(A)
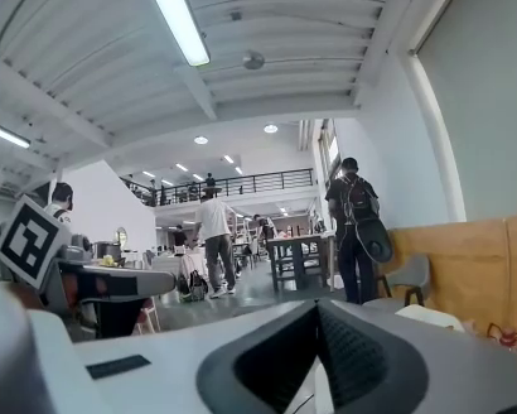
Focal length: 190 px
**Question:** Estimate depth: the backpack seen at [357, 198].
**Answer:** Around 167cm.

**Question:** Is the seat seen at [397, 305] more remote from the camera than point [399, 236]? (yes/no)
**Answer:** No.

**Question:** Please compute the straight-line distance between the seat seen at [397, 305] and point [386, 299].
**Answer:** Around 16cm.

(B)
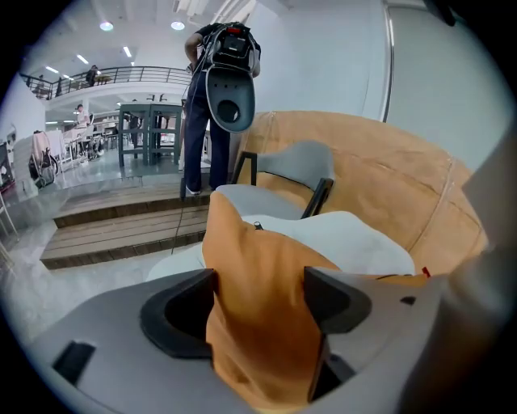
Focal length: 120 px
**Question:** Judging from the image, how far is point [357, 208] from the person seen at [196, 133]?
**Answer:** Around 115cm.

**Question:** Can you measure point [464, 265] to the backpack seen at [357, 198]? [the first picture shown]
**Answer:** Around 112cm.

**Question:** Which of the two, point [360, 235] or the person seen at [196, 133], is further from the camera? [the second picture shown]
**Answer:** The person seen at [196, 133].

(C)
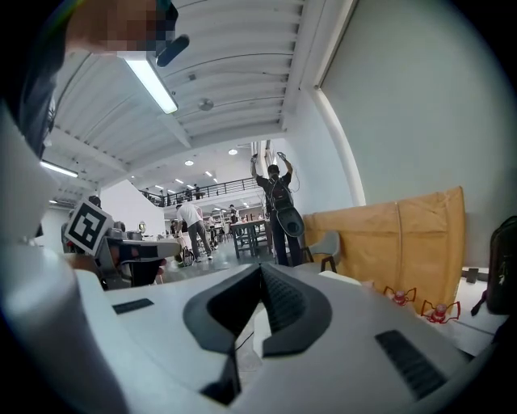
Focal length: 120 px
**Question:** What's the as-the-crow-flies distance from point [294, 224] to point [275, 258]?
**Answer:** Around 89cm.

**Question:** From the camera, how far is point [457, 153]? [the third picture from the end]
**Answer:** Around 84cm.

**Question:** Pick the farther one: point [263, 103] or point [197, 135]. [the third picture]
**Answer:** Point [197, 135].

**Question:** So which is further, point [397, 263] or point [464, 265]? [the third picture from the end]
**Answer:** Point [397, 263].

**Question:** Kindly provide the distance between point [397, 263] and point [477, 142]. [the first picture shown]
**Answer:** Around 131cm.

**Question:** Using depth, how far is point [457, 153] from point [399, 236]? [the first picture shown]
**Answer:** Around 94cm.

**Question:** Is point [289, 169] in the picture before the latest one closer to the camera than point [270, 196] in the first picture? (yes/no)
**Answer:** Yes.

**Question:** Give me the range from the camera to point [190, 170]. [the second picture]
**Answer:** Around 86cm.

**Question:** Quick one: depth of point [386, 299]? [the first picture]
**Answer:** Around 123cm.

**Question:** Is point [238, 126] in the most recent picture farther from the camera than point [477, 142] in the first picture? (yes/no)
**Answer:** Yes.

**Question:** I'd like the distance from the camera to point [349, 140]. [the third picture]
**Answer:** Around 99cm.

